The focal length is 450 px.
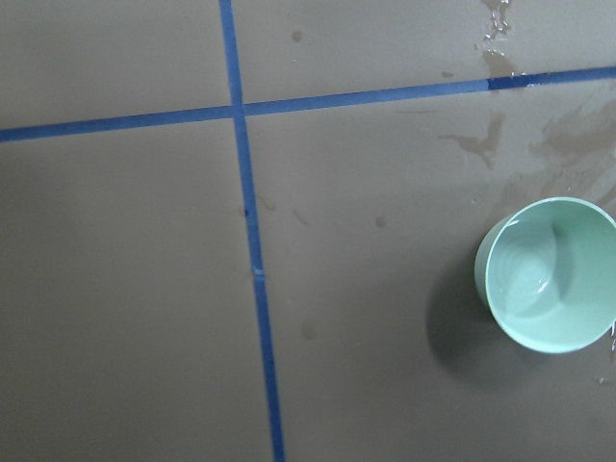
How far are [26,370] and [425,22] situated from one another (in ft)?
1.416

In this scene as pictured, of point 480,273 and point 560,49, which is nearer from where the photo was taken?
point 480,273

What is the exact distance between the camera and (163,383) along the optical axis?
365mm

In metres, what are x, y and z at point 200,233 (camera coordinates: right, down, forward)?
(-0.088, 0.000, 0.364)

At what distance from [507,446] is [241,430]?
9.13 inches

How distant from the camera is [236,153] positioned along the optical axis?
36.5 cm

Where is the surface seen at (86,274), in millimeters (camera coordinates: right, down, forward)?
(-178, 33, 358)

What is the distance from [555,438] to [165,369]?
0.344 meters

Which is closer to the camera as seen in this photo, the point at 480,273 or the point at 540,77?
the point at 480,273

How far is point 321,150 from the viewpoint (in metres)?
0.371

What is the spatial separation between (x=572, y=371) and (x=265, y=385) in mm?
269

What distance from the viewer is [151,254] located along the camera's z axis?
1.187 ft

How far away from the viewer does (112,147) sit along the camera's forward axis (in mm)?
357

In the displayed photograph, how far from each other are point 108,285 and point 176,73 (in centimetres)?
17.9

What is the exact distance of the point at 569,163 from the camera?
0.387 metres

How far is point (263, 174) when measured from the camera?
36.7cm

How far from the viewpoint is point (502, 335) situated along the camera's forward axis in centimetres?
38.7

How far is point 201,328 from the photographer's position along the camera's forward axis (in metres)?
0.367

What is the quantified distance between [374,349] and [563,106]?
0.870ft

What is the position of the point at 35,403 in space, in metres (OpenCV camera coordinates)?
(-0.219, 0.136, 0.357)
